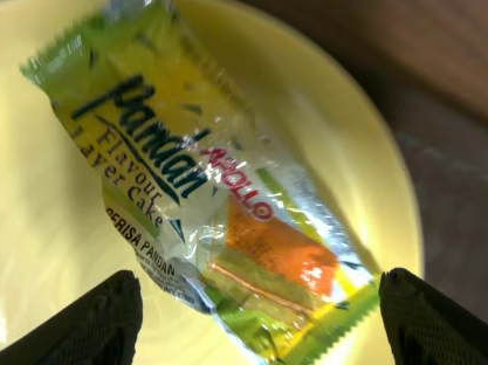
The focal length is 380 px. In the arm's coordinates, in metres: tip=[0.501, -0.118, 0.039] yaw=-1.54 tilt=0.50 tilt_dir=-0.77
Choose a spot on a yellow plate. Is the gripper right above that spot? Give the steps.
Yellow plate: at (1, 242)
Going straight down, the gripper lands at: (223, 252)
Offset right in the image ≈ -0.063 m
Offset up in the image ≈ 0.006 m
Image right, in the arm's axes = (cos(yaw), sin(yaw)) = (cos(-1.54), sin(-1.54)) = (0.031, -1.000)
Image up, in the arm's axes = (-sin(yaw), cos(yaw)) = (1.000, 0.031)
Move = offset right * image right + offset up * image up = -0.063 * (0.031, -1.000) + 0.006 * (1.000, 0.031) = (0.004, 0.063) m
Goal = tip + move = (0.501, -0.118) + (0.004, 0.063) = (0.505, -0.055) m
Length of the move = sqrt(0.004^2 + 0.063^2) = 0.063 m
Lined up (within 0.02 m)? 0.063 >= 0.02, so no
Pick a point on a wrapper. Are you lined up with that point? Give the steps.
Wrapper: at (229, 229)
Going straight down, the gripper lands at: (223, 252)
Offset right in the image ≈ 0.002 m
Offset up in the image ≈ 0.007 m
Image right, in the arm's axes = (cos(yaw), sin(yaw)) = (cos(-1.54), sin(-1.54)) = (0.031, -1.000)
Image up, in the arm's axes = (-sin(yaw), cos(yaw)) = (1.000, 0.031)
Move = offset right * image right + offset up * image up = 0.002 * (0.031, -1.000) + 0.007 * (1.000, 0.031) = (0.007, -0.002) m
Goal = tip + move = (0.501, -0.118) + (0.007, -0.002) = (0.508, -0.120) m
Length of the move = sqrt(0.007^2 + (-0.002)^2) = 0.007 m
Lined up (within 0.02 m)? 0.007 < 0.02, so yes
